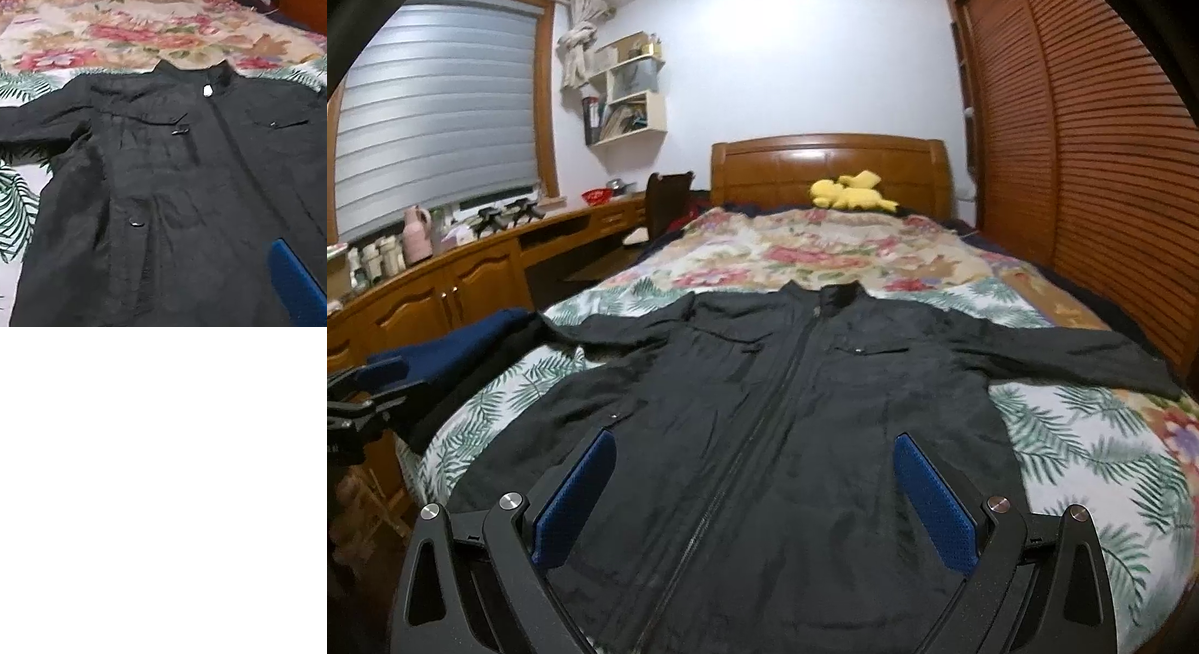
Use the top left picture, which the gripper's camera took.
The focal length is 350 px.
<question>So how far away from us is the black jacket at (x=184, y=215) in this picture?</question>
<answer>33.6 centimetres.</answer>
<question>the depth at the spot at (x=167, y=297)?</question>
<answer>24.5 centimetres.</answer>
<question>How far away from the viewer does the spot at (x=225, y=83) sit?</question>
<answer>66.3 centimetres.</answer>
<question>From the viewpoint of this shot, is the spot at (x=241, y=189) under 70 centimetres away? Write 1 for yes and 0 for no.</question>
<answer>1</answer>
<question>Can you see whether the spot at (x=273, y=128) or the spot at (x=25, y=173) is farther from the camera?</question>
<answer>The spot at (x=273, y=128).</answer>
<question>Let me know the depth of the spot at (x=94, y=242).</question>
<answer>27.0 centimetres.</answer>
